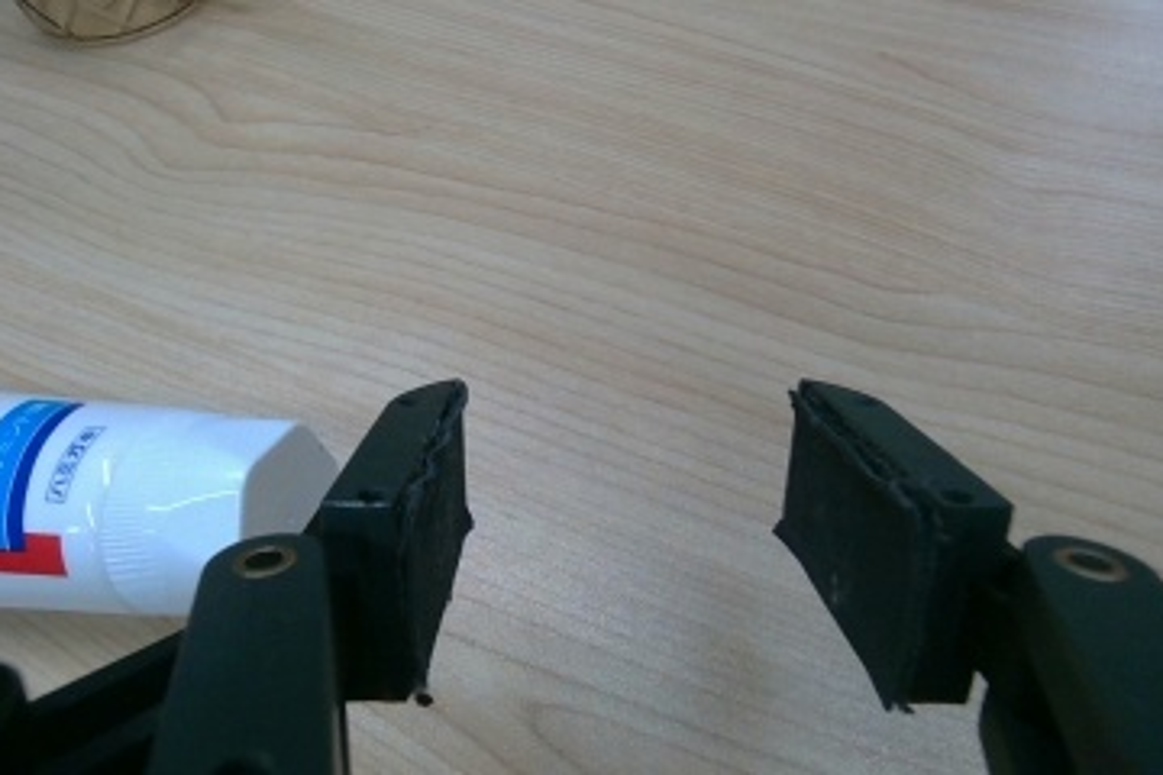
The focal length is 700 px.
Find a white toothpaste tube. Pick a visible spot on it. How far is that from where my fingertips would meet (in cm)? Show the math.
Where the fingertips would meet: pixel (622, 428), depth ≈ 11.2 cm
White toothpaste tube: pixel (66, 505), depth ≈ 11.9 cm
Forward = object depth - fingertip depth = 11.9 - 11.2 = 0.7 cm
Right of the fingertips ≈ -9.4 cm
Down from the fingertips ≈ 1.4 cm
Distance = √(forward² + right² + down²) = √(0.7² + (-9.4)² + 1.4²) = 9.5 cm
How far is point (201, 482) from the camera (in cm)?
11.7
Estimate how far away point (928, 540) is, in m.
0.07
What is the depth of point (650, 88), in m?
0.23
